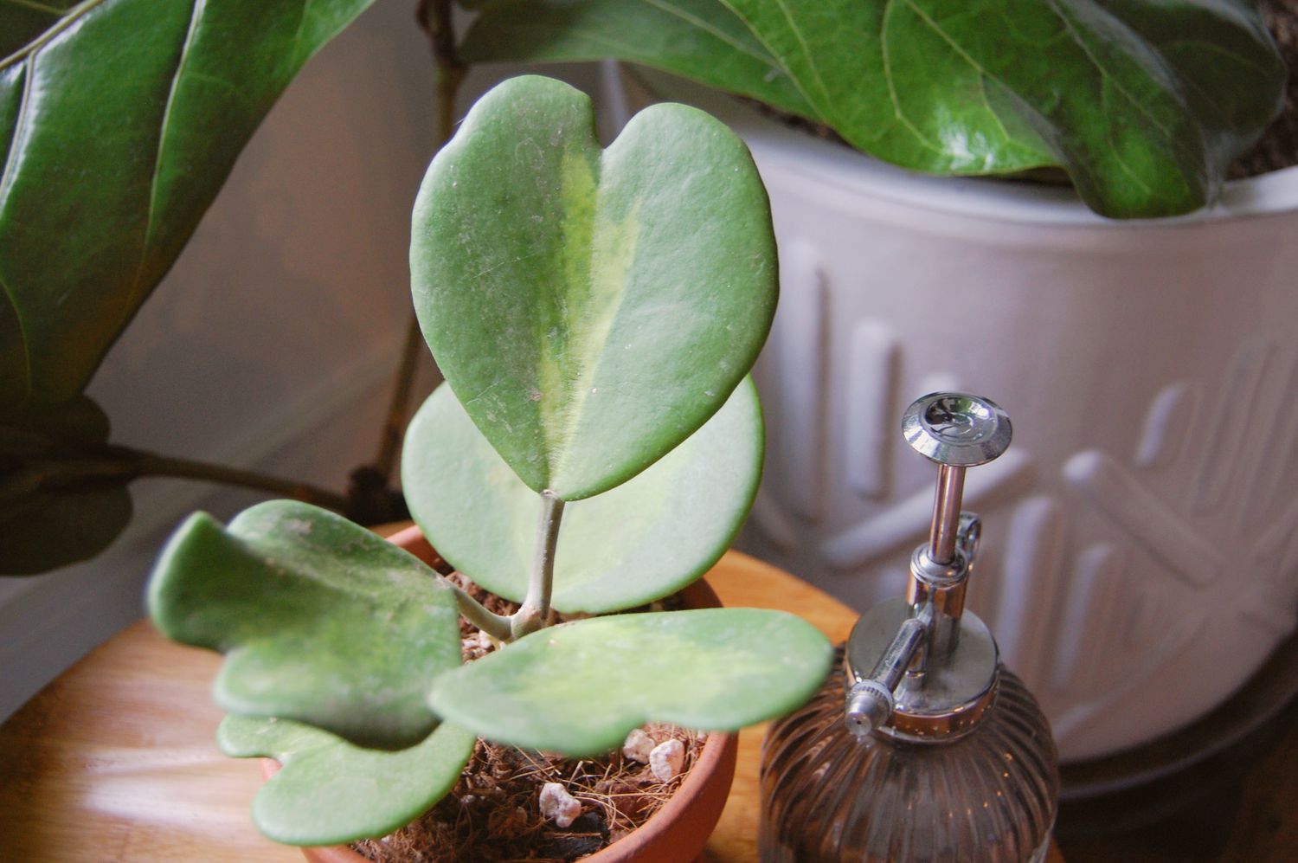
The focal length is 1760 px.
I'm wondering whether the ribbed glass bottle at (909, 788) is less wide than 12 centimetres. (yes/no) Answer: yes
Width across the green leaf at (589, 280), please. (in centimeters) Answer: 8.5
What is the distance between the camera and the plant branch at (225, 478) (centimeters)? Answer: 65.6
Guess how far the green leaf at (589, 280) is from the lens. (in centimeters) Answer: 37.3
